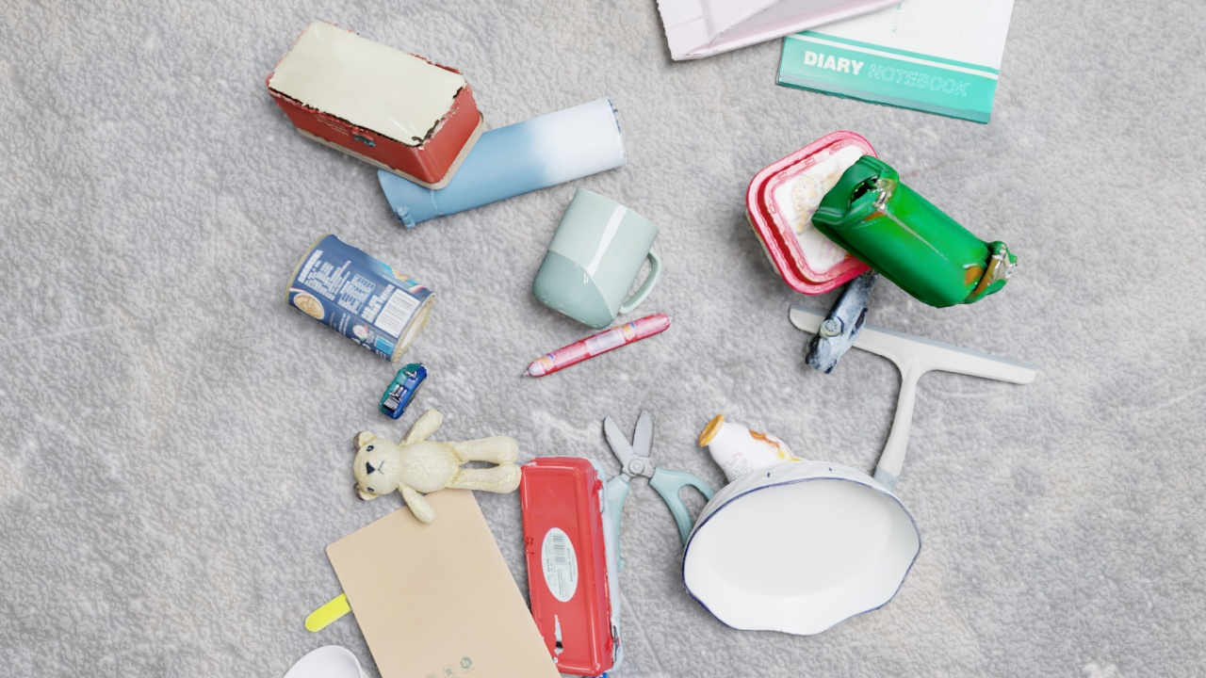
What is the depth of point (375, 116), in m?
0.695
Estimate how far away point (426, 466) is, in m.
0.753
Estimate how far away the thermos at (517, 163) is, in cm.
78.0
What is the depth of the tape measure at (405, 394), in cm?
78.8
